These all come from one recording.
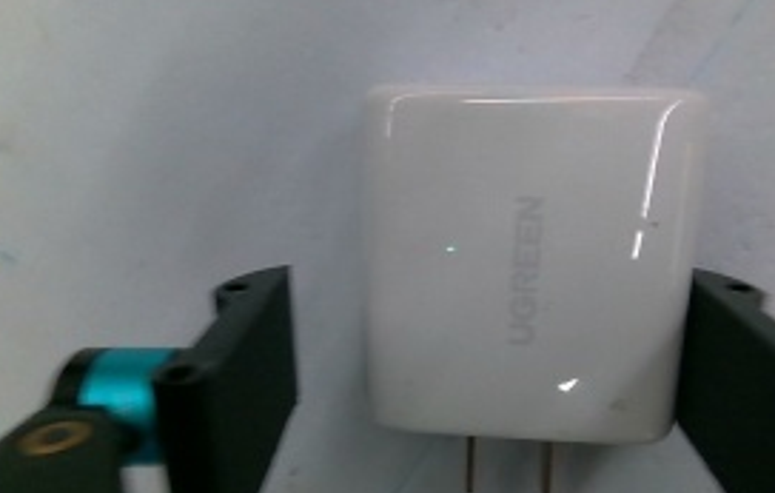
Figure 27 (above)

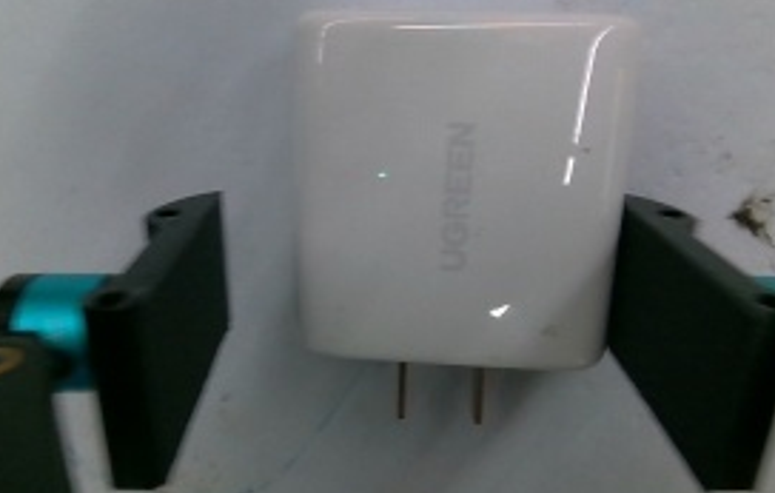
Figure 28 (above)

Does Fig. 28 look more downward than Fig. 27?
Yes

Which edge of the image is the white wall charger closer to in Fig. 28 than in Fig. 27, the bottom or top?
Top

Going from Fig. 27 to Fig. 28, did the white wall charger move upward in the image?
Yes

